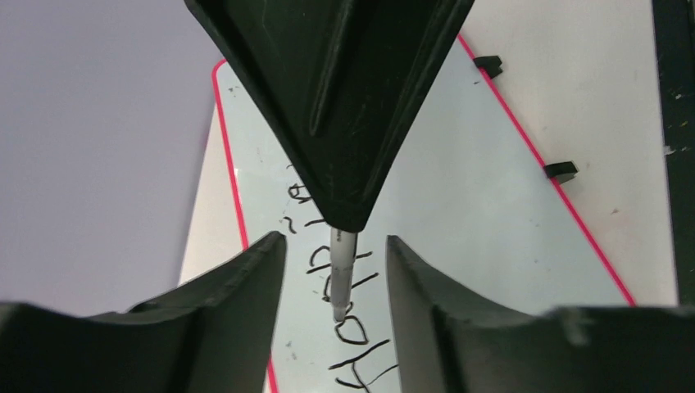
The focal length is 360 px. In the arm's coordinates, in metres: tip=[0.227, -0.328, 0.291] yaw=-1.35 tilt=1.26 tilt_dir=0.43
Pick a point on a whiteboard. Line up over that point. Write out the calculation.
Whiteboard: pixel (471, 205)
Going straight down, the gripper lands at: (485, 287)
Gap right in the picture ≈ 0.010 m (measured in the arm's xy plane; from this camera angle, the point appears left of the landing spot)
Gap up in the picture ≈ 0.069 m
Picture right, in the arm's axes = (cos(yaw), sin(yaw)) = (cos(-1.35), sin(-1.35)) = (0.219, -0.976)
Picture up, in the arm's axes = (-sin(yaw), cos(yaw)) = (0.976, 0.219)
Move = gap right × picture right + gap up × picture up = 0.010 × (0.219, -0.976) + 0.069 × (0.976, 0.219) = (0.070, 0.005) m
New position = tip + move = (0.227, -0.328) + (0.070, 0.005) = (0.297, -0.323) m
Length of the move = √(0.070² + 0.005²) = 0.070 m
Lined up to begin with (within 0.02 m)? 0.070 ≥ 0.02, so no
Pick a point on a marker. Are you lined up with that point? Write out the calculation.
Marker: pixel (343, 239)
Going straight down, the gripper lands at: (485, 287)
Gap right in the picture ≈ 0.016 m (measured in the arm's xy plane; from this camera angle, the point appears left of the landing spot)
Gap up in the picture ≈ -0.005 m (measured in the arm's xy plane; from this camera angle, the point appears above the landing spot)
Picture right, in the arm's axes = (cos(yaw), sin(yaw)) = (cos(-1.35), sin(-1.35)) = (0.219, -0.976)
Picture up, in the arm's axes = (-sin(yaw), cos(yaw)) = (0.976, 0.219)
Move = gap right × picture right + gap up × picture up = 0.016 × (0.219, -0.976) + (-0.005) × (0.976, 0.219) = (-0.001, -0.017) m
New position = tip + move = (0.227, -0.328) + (-0.001, -0.017) = (0.226, -0.345) m
Length of the move = √((-0.001)² + (-0.017)²) = 0.017 m
Lined up (within 0.02 m)? 0.017 < 0.02, so yes
